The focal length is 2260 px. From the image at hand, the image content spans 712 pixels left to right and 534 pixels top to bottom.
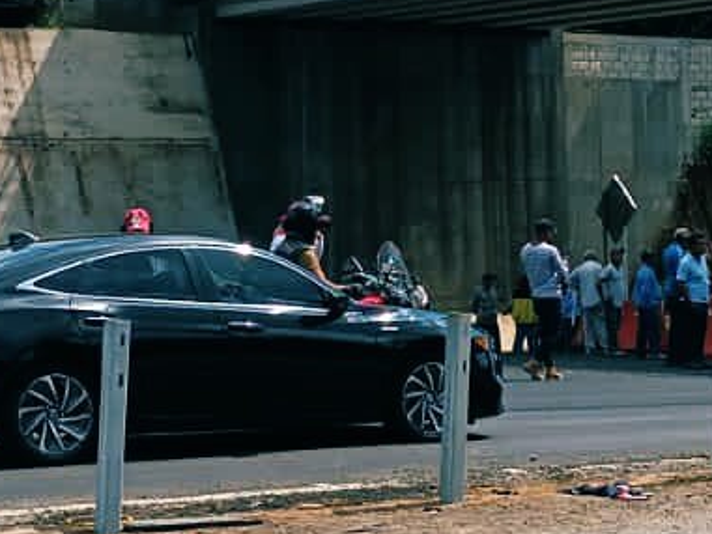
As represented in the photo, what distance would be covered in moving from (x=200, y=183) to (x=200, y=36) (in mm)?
2771

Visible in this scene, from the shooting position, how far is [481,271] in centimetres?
4147

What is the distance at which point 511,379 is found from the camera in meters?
25.8

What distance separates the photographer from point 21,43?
36733 millimetres

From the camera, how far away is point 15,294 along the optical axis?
13685mm

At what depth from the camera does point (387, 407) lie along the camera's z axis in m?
15.4

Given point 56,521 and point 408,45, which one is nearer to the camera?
point 56,521

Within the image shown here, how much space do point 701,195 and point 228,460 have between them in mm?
31670

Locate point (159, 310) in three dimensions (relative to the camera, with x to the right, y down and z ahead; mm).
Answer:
(-1217, 269, 14208)

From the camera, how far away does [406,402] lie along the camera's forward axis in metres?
15.5

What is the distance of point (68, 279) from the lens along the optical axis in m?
13.9

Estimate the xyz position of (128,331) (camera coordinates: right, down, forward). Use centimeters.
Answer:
(-111, 31, 1113)

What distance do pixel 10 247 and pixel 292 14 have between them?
23.8m

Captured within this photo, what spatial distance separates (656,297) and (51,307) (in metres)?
17.8

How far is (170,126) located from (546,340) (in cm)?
1307

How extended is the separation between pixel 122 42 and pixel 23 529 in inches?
1071

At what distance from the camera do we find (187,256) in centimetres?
1448

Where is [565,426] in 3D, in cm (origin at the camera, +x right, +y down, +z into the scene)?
(166, 126, 1787)

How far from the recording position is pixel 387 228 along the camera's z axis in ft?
131
